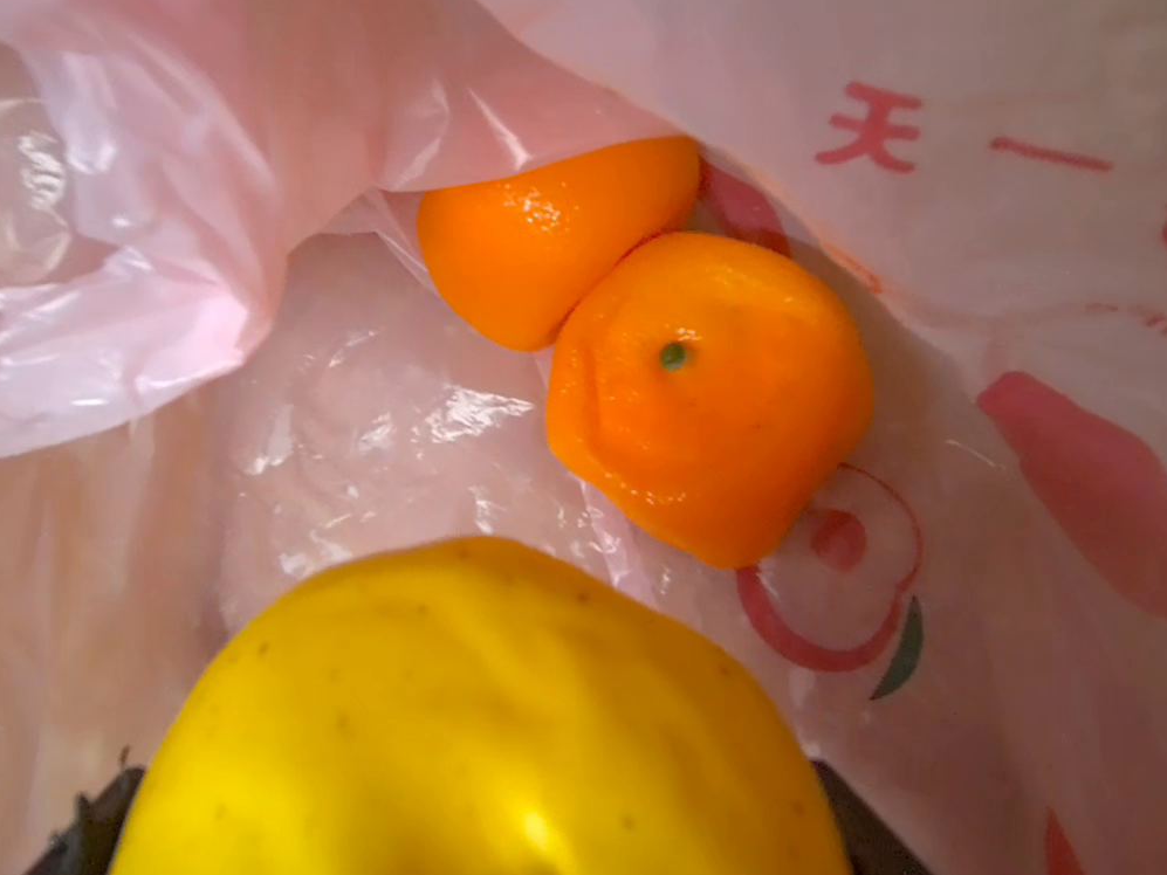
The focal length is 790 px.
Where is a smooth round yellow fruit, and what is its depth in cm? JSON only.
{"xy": [480, 853], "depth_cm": 7.0}
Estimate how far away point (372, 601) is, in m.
0.085
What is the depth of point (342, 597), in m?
0.086
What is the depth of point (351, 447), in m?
0.251
